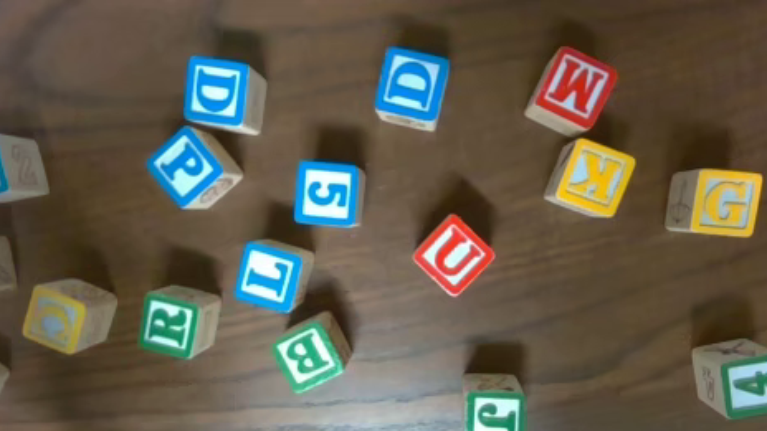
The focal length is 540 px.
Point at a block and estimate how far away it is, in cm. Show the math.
Location: (741, 382)
Endpoints: (734, 340), (745, 417)
Span in pixels = √((745 − 734)² + (417 − 340)²) = 78 px
Actual span ≈ 4.0 cm
Depth = focal length × actual span / span in pixels = 540 × 4.0 / 78 = 27.7 cm
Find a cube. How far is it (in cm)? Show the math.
Location: (414, 80)
Endpoints: (403, 124), (419, 53)
Span in pixels = √((419 − 403)² + (124 − 53)²) = 73 px
Actual span ≈ 3.3 cm
Depth = focal length × actual span / span in pixels = 540 × 3.3 / 73 = 24.4 cm
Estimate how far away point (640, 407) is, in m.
0.30
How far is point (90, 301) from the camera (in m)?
0.29
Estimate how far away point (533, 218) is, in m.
0.29
